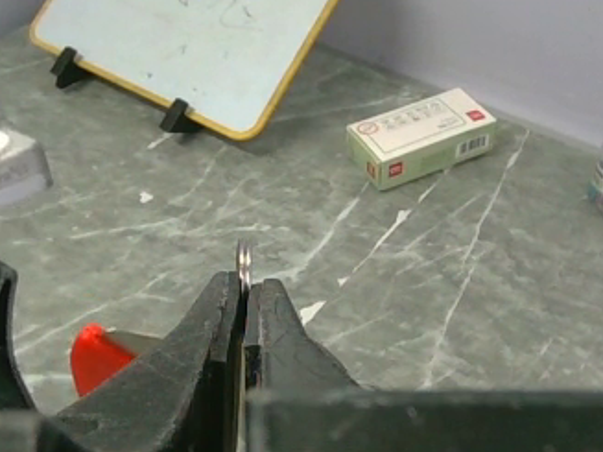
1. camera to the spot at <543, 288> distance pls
approx. 51.7cm
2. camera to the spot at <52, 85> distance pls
approx. 70.7cm
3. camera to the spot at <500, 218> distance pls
approx. 57.0cm
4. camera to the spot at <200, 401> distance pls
approx. 8.4cm
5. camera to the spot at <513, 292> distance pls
approx. 51.6cm
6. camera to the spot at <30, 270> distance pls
approx. 53.1cm
